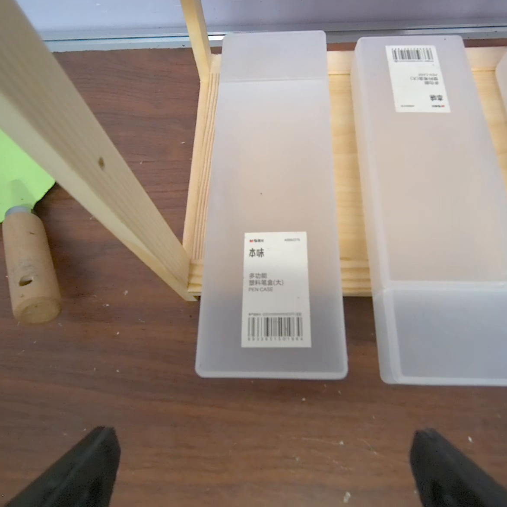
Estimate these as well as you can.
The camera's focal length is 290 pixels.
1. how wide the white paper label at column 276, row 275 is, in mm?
The true width of the white paper label at column 276, row 275 is 32 millimetres.
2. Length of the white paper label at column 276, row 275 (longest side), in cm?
The physical length of the white paper label at column 276, row 275 comes to roughly 5.4 centimetres.
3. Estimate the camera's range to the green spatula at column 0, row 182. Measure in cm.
From the viewpoint of this photo, the green spatula at column 0, row 182 is 22.5 centimetres away.
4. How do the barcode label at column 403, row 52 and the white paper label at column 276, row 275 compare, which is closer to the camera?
The nearer to the camera, of the barcode label at column 403, row 52 and the white paper label at column 276, row 275, is the white paper label.
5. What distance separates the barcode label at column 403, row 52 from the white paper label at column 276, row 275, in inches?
The direct distance between the barcode label at column 403, row 52 and the white paper label at column 276, row 275 works out to 6.6 inches.
